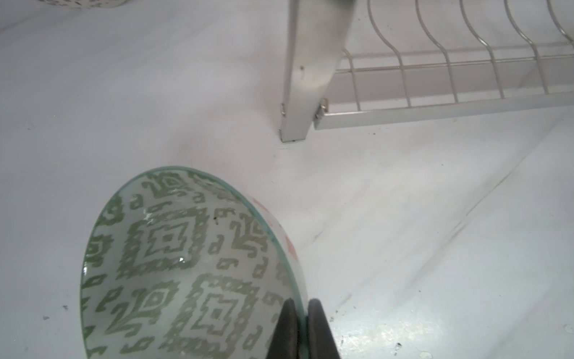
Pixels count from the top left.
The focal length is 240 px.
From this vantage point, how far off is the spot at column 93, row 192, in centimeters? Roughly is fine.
19 cm.

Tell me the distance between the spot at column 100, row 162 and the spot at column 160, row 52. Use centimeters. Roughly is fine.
9 cm.

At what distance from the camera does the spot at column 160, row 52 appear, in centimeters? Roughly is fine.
20 cm.

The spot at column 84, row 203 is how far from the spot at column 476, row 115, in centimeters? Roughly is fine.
33 cm.

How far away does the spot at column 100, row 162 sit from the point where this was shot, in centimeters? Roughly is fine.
20 cm.

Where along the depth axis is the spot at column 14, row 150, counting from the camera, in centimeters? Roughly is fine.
19 cm.

